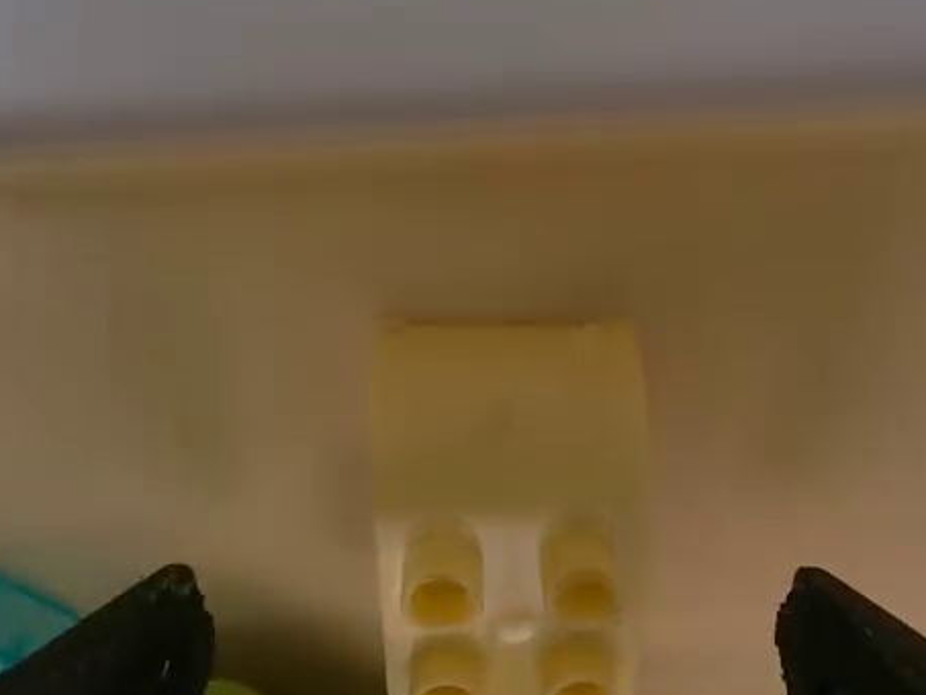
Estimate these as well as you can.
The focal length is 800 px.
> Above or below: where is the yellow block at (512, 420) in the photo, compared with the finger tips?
above
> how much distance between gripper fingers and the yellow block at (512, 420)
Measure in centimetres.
2.3 centimetres
